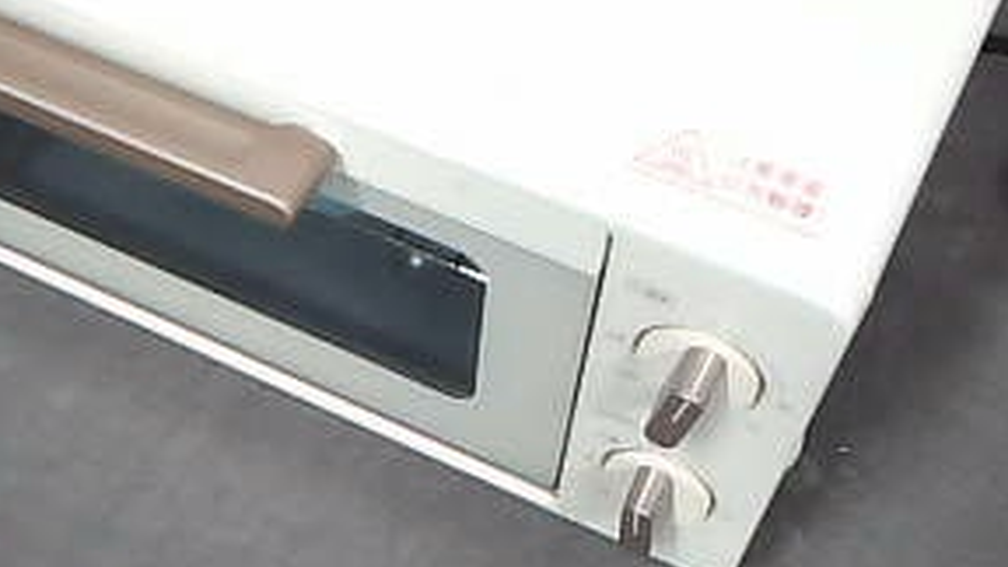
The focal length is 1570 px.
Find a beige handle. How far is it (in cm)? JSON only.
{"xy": [110, 113], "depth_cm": 43.8}
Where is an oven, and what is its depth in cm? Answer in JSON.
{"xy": [404, 68], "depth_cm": 42.2}
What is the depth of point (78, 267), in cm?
59.1
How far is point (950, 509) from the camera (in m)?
0.578
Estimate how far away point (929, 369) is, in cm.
60.7
